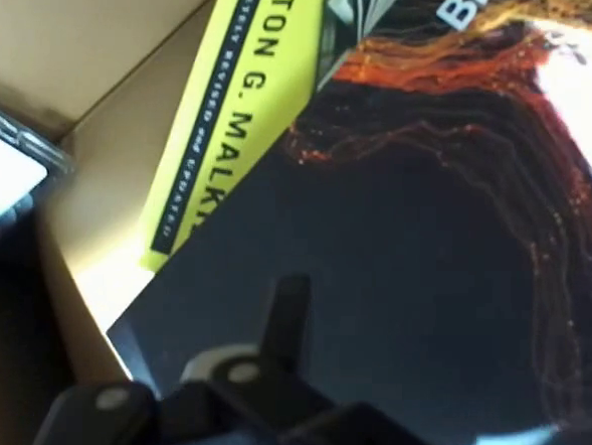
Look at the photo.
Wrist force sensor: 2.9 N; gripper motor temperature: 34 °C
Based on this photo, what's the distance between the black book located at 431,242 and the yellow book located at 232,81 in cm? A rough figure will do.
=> 11cm
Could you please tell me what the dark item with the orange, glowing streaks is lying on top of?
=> It is lying partly on top of a yellow book.
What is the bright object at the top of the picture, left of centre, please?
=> A yellow book
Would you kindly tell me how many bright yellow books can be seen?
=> There is one bright yellow book.
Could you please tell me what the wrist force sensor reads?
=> 2.9 N
